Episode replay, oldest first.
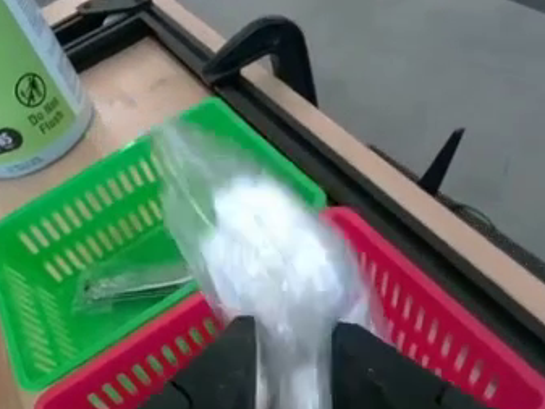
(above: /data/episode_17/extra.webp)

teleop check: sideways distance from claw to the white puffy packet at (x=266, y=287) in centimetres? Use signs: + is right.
-0.5
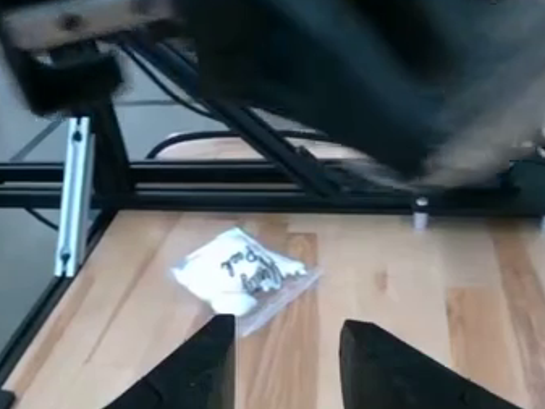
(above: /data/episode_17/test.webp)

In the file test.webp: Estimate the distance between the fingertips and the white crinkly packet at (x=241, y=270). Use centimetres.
31.7
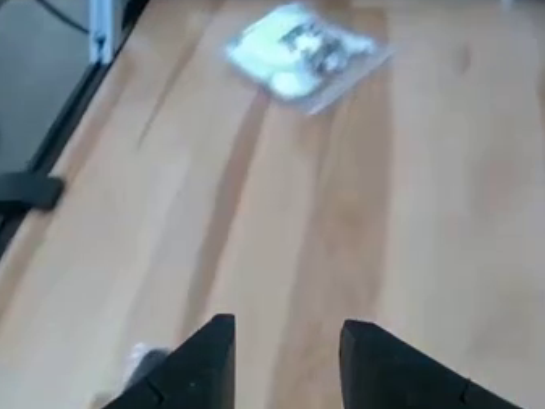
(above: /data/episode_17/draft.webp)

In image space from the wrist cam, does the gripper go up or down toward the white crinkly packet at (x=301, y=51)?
up
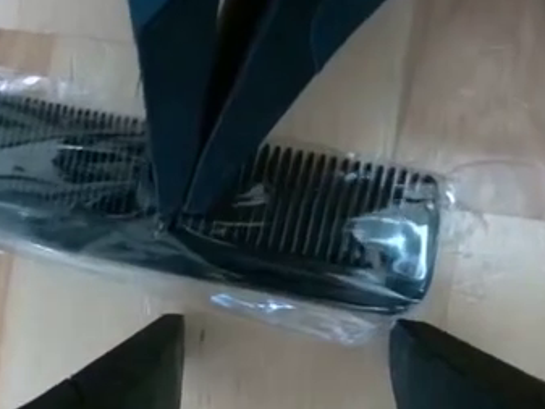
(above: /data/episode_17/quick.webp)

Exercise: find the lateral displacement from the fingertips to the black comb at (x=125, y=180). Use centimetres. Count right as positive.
-3.3
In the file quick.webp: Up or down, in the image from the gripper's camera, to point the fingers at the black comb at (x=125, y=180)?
up
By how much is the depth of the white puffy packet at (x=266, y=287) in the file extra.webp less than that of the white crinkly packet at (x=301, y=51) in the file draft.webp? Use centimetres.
26.0
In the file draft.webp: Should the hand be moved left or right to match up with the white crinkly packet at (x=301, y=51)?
right
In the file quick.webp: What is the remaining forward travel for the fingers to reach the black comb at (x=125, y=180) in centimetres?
0.7
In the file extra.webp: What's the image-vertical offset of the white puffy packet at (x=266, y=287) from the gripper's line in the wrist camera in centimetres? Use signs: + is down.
-0.9
